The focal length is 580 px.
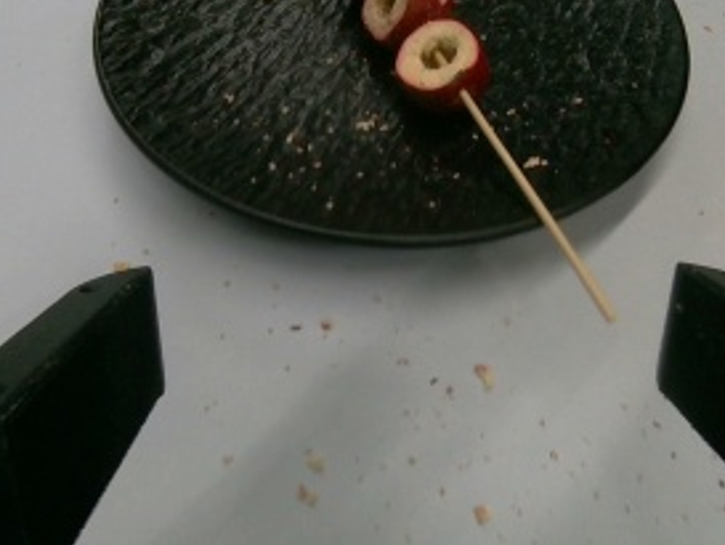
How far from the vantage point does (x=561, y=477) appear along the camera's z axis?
14.8 cm

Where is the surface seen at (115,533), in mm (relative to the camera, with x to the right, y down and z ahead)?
(-59, 62, 138)

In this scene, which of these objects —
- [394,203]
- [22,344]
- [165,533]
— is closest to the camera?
[22,344]

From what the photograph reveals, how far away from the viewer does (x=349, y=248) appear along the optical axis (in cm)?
17.9

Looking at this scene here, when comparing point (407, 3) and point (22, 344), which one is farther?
point (407, 3)

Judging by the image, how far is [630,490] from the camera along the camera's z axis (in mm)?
147

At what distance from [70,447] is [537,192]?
0.138 meters

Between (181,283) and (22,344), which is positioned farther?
(181,283)

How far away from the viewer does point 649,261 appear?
0.593 feet

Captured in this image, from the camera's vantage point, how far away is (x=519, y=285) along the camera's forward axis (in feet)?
0.574

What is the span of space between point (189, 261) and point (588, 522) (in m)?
0.130

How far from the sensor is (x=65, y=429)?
69 mm

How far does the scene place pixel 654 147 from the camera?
0.573 ft

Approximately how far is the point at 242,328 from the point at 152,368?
2.83 inches

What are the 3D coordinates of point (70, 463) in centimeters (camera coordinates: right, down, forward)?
(-3.6, 2.3, 7.0)

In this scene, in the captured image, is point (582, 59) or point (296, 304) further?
point (582, 59)

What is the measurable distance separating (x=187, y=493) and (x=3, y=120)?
5.90 inches

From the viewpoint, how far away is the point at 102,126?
7.93 inches

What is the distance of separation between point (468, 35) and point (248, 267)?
0.330 feet

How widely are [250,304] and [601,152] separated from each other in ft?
0.379

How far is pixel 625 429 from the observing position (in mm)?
155

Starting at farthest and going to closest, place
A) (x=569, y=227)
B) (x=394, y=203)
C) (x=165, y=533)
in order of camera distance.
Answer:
(x=569, y=227) → (x=394, y=203) → (x=165, y=533)

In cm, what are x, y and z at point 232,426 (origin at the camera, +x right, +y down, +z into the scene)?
(-3.4, 4.0, 15.1)
